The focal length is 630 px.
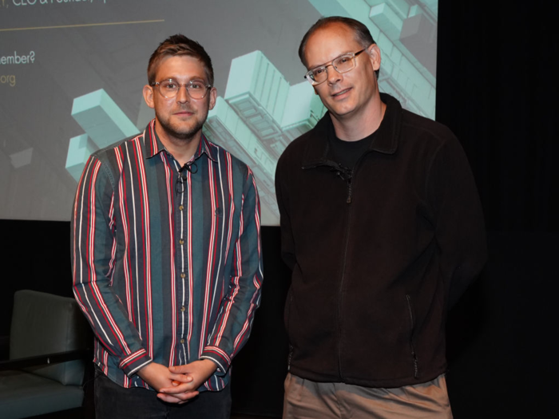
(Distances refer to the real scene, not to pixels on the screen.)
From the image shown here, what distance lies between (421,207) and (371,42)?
0.54 meters

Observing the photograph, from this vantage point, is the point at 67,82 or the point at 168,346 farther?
the point at 67,82

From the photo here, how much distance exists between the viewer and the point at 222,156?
7.01 ft

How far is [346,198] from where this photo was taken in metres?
1.86

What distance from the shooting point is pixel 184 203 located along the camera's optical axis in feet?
6.59

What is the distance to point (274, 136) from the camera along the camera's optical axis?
417 cm

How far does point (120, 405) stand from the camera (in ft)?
6.21

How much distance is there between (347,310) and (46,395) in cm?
209

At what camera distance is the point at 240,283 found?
6.88 ft

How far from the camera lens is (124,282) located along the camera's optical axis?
6.34ft

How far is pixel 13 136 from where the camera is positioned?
4812mm

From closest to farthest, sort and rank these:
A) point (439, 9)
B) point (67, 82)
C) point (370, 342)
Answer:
point (370, 342), point (439, 9), point (67, 82)

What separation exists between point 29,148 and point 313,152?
11.3ft

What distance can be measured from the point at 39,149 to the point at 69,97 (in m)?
0.46

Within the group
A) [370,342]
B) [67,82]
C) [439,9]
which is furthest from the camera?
[67,82]

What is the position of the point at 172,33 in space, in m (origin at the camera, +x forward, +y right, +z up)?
(4.36, -0.74, 1.23)

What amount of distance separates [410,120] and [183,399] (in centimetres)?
108

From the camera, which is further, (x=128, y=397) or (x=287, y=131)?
(x=287, y=131)

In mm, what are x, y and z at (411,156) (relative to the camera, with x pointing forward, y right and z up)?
(1828, 386, 156)

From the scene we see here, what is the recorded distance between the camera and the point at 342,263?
180 centimetres

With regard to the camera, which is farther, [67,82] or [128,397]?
[67,82]

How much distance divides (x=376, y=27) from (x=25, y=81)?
2.67 meters

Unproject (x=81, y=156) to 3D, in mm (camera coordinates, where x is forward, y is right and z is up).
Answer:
(4598, -1456, 387)
